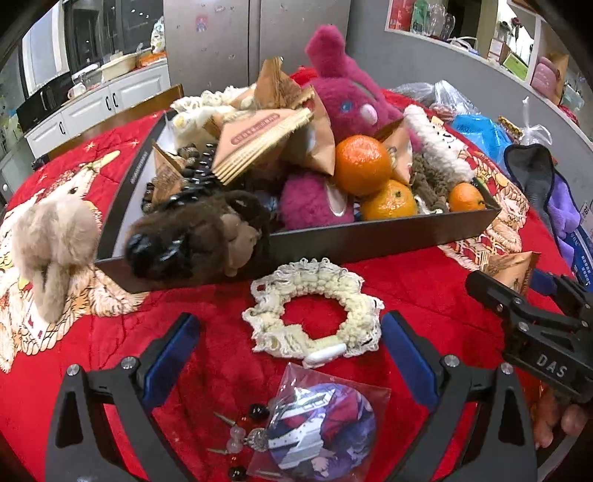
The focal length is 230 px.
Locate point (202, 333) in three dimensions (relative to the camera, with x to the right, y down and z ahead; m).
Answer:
(-0.049, 0.047, 0.113)

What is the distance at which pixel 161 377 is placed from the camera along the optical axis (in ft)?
0.220

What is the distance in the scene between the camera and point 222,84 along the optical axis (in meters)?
0.863

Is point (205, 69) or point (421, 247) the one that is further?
point (205, 69)

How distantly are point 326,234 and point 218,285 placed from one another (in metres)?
0.070

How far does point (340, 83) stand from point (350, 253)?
13.0 centimetres

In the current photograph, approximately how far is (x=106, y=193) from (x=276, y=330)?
222 mm

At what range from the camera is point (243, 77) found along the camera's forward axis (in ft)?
2.845

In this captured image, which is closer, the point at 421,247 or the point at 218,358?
the point at 218,358

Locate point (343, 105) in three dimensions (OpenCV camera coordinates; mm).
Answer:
(39, -107, 143)

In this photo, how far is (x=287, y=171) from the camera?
0.129 m

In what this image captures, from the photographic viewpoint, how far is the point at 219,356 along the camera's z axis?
106 mm

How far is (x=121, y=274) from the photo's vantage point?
4.02 inches

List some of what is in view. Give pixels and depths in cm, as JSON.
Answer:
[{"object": "cream scrunchie", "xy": [315, 312], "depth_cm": 12.3}]

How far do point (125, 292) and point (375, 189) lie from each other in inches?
6.84

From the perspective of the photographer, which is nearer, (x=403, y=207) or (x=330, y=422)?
(x=330, y=422)

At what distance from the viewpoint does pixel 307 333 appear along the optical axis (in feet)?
0.381

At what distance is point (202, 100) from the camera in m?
0.161
